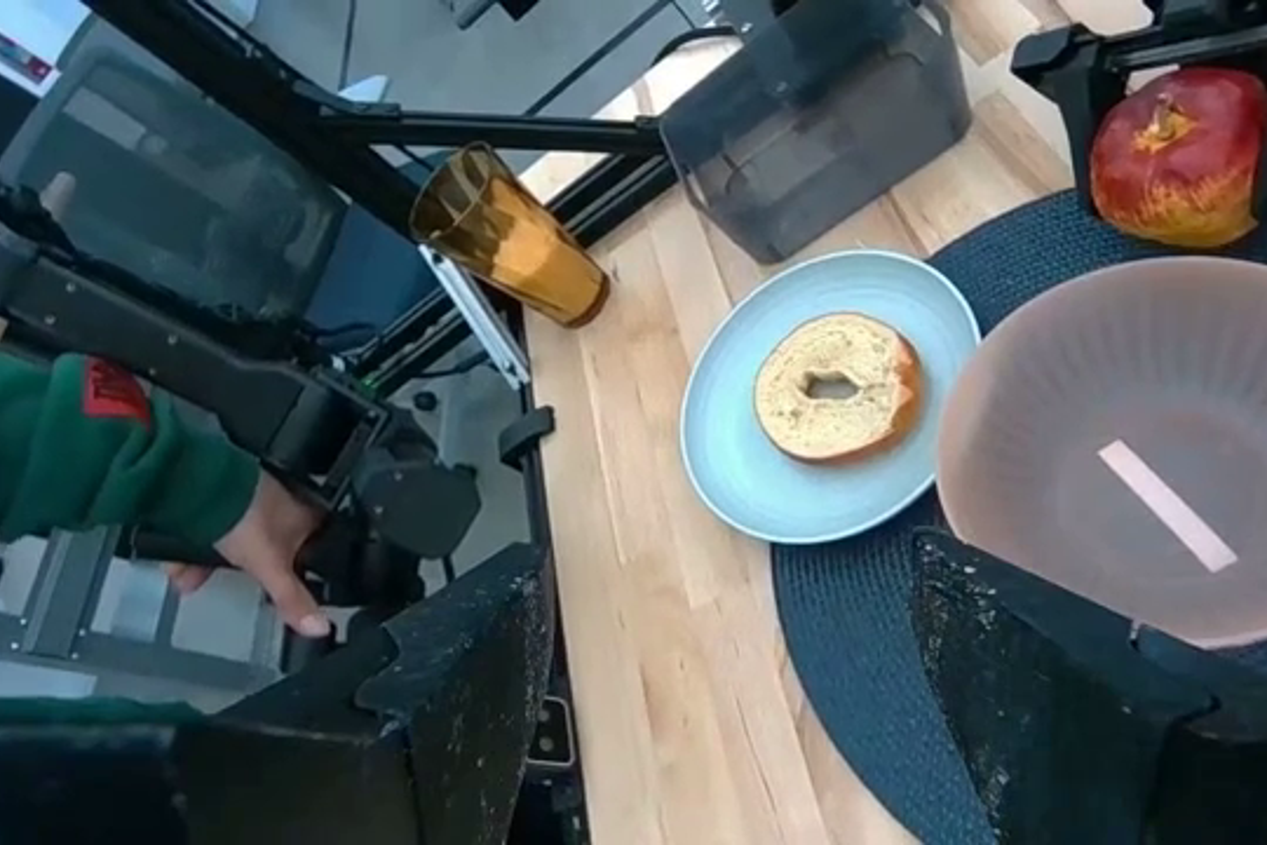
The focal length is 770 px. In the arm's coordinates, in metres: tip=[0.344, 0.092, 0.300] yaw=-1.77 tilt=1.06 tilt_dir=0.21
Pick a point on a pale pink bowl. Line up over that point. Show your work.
Pale pink bowl: pixel (1204, 447)
Going straight down, the gripper lands at: (1113, 787)
Gap right in the image: about 0.080 m
Gap up in the image: about 0.136 m
Image right, in the arm's axes = (cos(yaw), sin(yaw)) = (cos(-1.77), sin(-1.77)) = (-0.198, -0.980)
Image up, in the arm's axes = (-sin(yaw), cos(yaw)) = (0.980, -0.198)
Move = gap right * image right + gap up * image up = 0.080 * (-0.198, -0.980) + 0.136 * (0.980, -0.198) = (0.117, -0.105) m
Target = tip + move = (0.344, 0.092) + (0.117, -0.105) = (0.461, -0.013) m
Distance to move = sqrt(0.117^2 + (-0.105)^2) = 0.157 m
Already lined up (within 0.02 m)? 0.157 >= 0.02, so no
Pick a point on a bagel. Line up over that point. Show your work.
Bagel: pixel (836, 383)
Going straight down, the gripper lands at: (1113, 787)
Gap right in the image: about -0.085 m
Gap up in the image: about 0.230 m
Image right, in the arm's axes = (cos(yaw), sin(yaw)) = (cos(-1.77), sin(-1.77)) = (-0.198, -0.980)
Image up, in the arm's axes = (-sin(yaw), cos(yaw)) = (0.980, -0.198)
Move = gap right * image right + gap up * image up = -0.085 * (-0.198, -0.980) + 0.230 * (0.980, -0.198) = (0.242, 0.038) m
Target = tip + move = (0.344, 0.092) + (0.242, 0.038) = (0.586, 0.130) m
Distance to move = sqrt(0.242^2 + 0.038^2) = 0.245 m
Already lined up (within 0.02 m)? 0.245 >= 0.02, so no
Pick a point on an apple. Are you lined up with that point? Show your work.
Apple: pixel (1183, 156)
Going straight down, the gripper lands at: (1113, 787)
Gap right in the image: about 0.112 m
Gap up in the image: about 0.241 m
Image right, in the arm's axes = (cos(yaw), sin(yaw)) = (cos(-1.77), sin(-1.77)) = (-0.198, -0.980)
Image up, in the arm's axes = (-sin(yaw), cos(yaw)) = (0.980, -0.198)
Move = gap right * image right + gap up * image up = 0.112 * (-0.198, -0.980) + 0.241 * (0.980, -0.198) = (0.214, -0.157) m
Target = tip + move = (0.344, 0.092) + (0.214, -0.157) = (0.558, -0.065) m
Distance to move = sqrt(0.214^2 + (-0.157)^2) = 0.265 m
Lined up (within 0.02 m)? 0.265 >= 0.02, so no
